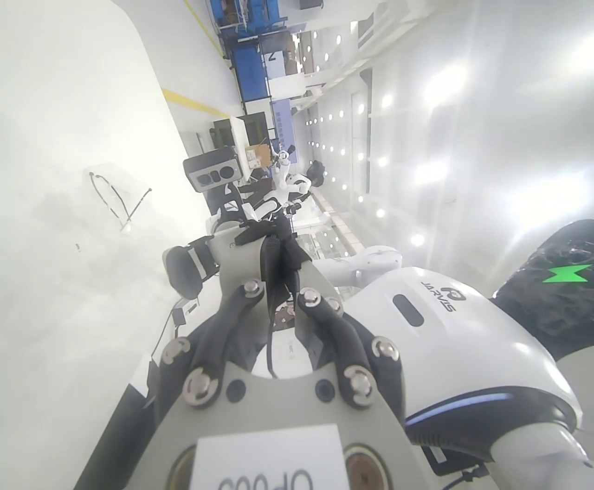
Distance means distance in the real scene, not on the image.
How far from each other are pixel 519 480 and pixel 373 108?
653.7 cm

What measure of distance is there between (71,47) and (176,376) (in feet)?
1.837

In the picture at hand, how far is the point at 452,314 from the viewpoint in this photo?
320mm

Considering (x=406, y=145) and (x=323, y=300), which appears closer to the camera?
(x=323, y=300)

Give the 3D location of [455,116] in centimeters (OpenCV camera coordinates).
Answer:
(298.0, -222.9, 363.6)

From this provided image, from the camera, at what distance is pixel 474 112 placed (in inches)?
133.45

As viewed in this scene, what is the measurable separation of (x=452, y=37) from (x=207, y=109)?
167.24 inches

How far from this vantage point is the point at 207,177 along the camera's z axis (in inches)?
10.14

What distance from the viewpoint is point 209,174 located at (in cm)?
25.7

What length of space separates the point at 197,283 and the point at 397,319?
332 mm

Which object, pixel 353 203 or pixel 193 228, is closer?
pixel 193 228

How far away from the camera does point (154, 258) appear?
44.1 cm

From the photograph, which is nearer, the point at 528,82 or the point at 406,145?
the point at 528,82

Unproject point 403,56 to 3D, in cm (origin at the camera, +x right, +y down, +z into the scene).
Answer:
(245.8, -388.7, 432.1)

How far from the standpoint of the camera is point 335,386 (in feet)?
0.199

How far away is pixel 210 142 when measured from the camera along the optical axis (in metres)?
2.899

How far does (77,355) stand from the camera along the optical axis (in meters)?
0.265

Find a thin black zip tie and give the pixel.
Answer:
(269, 341)
